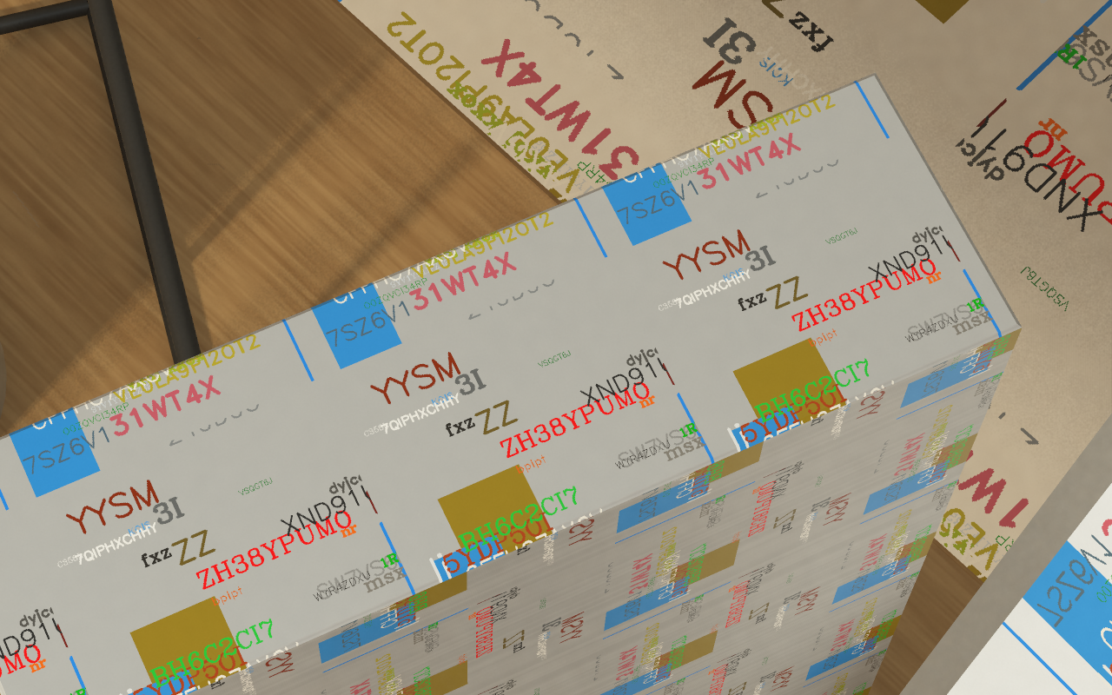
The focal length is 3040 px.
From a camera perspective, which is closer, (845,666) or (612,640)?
(612,640)

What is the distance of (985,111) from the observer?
1761mm

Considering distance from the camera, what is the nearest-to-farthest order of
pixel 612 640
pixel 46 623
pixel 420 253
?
pixel 46 623 < pixel 612 640 < pixel 420 253

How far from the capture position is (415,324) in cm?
54.1

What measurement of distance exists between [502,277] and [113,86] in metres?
0.157

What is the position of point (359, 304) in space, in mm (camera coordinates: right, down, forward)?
(-35, -8, 543)

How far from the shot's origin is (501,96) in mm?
1757

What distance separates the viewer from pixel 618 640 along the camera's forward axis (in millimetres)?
608

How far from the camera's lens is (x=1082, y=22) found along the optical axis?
5.859 feet

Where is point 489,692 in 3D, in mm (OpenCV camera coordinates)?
(-13, 68, 599)

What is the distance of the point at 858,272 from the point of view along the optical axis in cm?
54.7

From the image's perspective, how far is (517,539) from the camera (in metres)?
0.526

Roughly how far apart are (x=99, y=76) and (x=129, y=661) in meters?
0.391

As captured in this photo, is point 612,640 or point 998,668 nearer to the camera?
point 612,640

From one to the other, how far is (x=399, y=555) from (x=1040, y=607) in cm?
20.2

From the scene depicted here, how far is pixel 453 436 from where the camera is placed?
1.749 ft

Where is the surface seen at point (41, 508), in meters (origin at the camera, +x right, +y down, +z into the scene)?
(-0.089, 0.028, 0.526)

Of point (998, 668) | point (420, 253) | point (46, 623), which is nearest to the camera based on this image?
point (46, 623)

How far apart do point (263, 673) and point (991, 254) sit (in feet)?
4.079

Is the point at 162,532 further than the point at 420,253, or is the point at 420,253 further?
the point at 420,253

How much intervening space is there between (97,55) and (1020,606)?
13.36 inches

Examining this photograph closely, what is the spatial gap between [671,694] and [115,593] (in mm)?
181

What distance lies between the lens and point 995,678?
2.279ft
